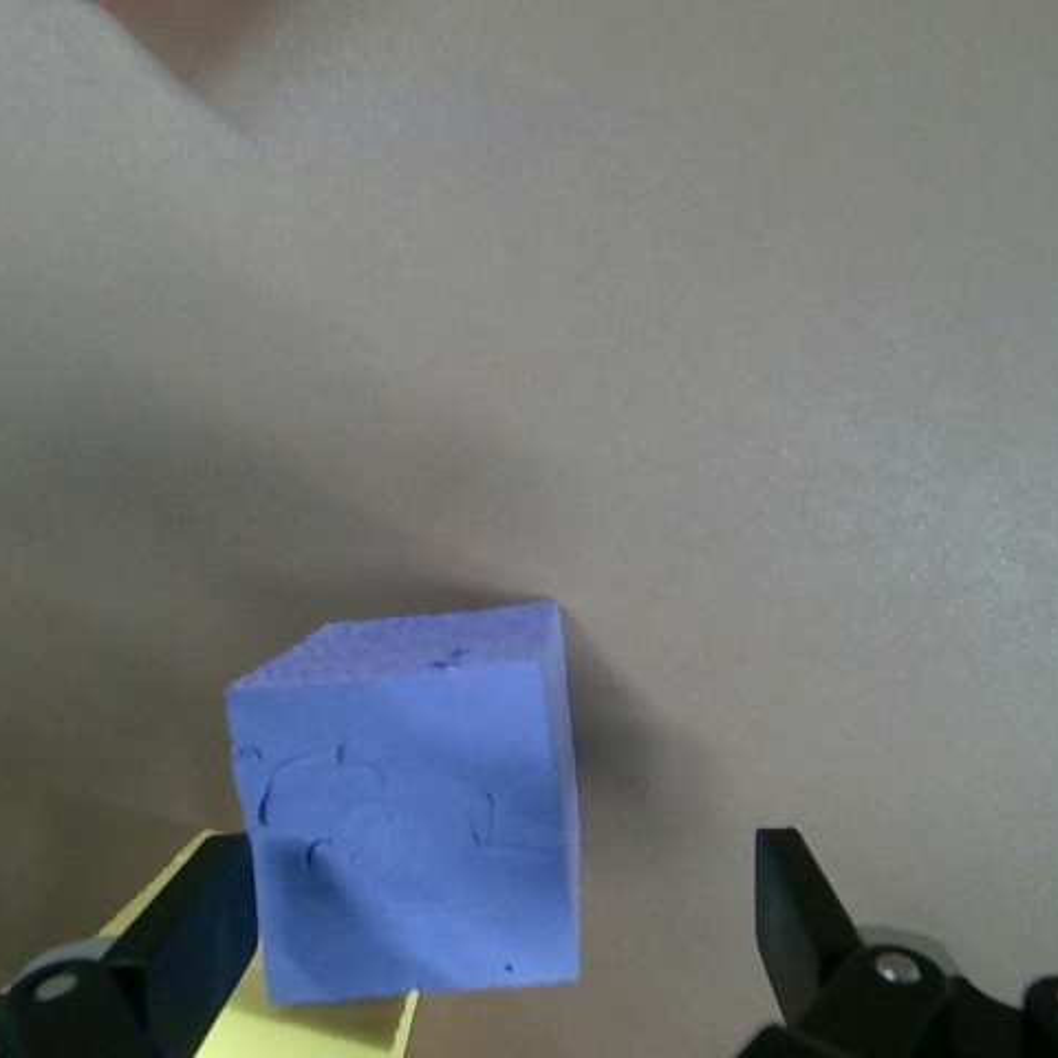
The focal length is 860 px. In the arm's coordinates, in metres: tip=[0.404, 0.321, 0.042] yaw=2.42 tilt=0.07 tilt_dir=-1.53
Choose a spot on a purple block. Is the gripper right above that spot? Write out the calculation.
Purple block: pixel (413, 816)
Going straight down, the gripper lands at: (506, 843)
Gap right in the image ≈ -0.016 m
Gap up in the image ≈ 0.010 m
Image right, in the arm's axes = (cos(yaw), sin(yaw)) = (cos(2.42), sin(2.42)) = (-0.751, 0.661)
Image up, in the arm's axes = (-sin(yaw), cos(yaw)) = (-0.661, -0.751)
Move = gap right * image right + gap up * image up = -0.016 * (-0.751, 0.661) + 0.010 * (-0.661, -0.751) = (0.005, -0.018) m
New position = tip + move = (0.404, 0.321) + (0.005, -0.018) = (0.409, 0.303) m
Length of the move = sqrt(0.005^2 + (-0.018)^2) = 0.019 m
Lined up (within 0.02 m)? 0.019 < 0.02, so yes
